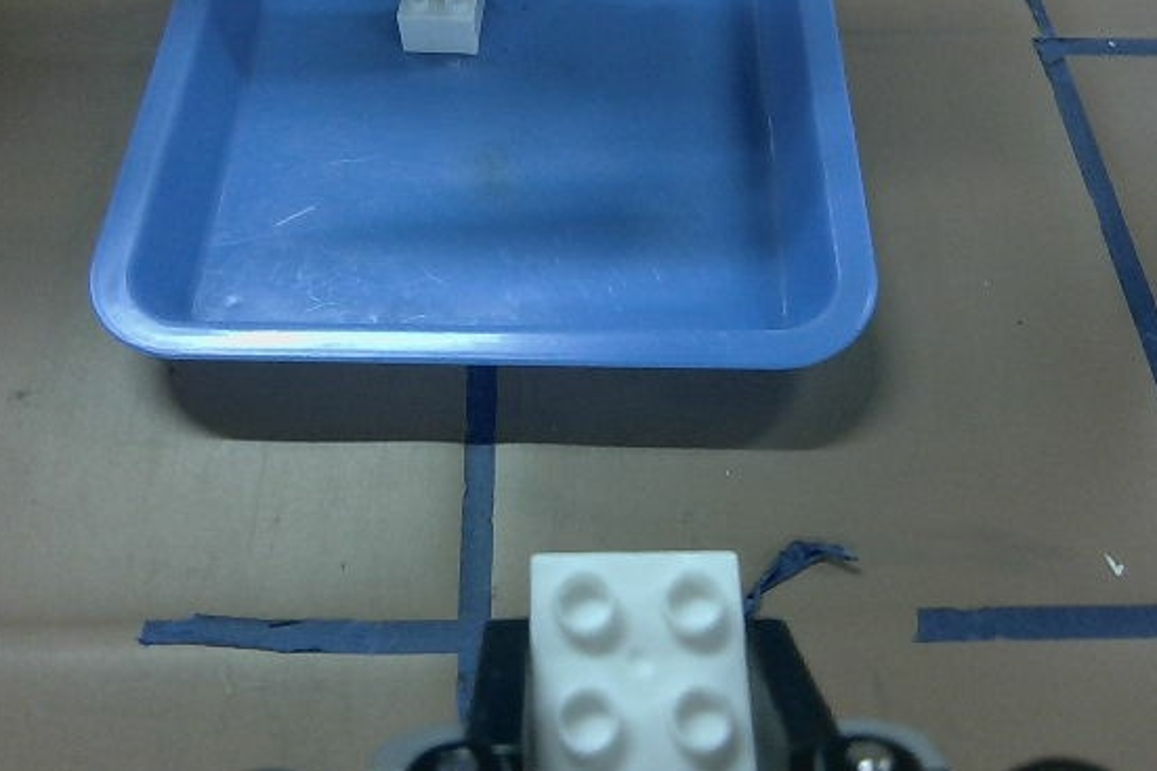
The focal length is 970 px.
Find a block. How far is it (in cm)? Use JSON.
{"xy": [639, 677], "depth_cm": 14.1}
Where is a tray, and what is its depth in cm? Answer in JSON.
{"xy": [616, 188], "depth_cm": 38.2}
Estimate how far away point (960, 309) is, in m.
0.352
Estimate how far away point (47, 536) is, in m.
0.315
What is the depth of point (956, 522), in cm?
31.3
